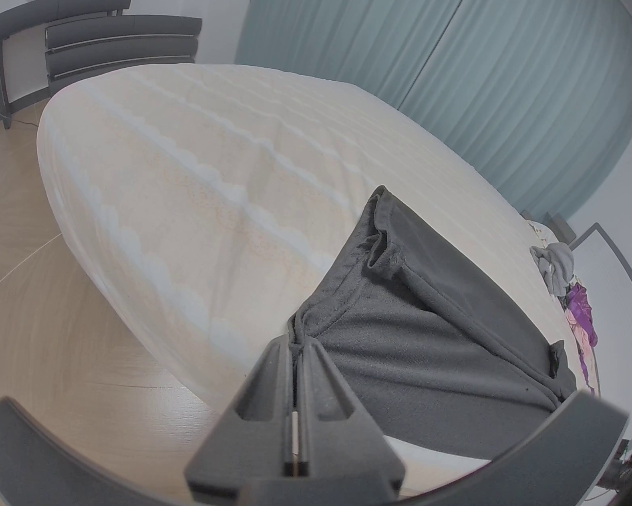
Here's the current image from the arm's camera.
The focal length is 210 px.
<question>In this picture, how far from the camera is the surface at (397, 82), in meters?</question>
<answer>1.162 meters.</answer>
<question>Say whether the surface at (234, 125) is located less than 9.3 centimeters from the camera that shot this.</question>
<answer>No.</answer>
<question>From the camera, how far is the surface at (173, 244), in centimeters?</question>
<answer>10.5 centimeters.</answer>
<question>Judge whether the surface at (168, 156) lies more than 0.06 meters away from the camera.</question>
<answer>Yes.</answer>
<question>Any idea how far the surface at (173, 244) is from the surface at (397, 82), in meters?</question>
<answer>1.743 meters.</answer>
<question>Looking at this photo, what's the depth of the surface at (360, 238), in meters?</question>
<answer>0.159 meters.</answer>
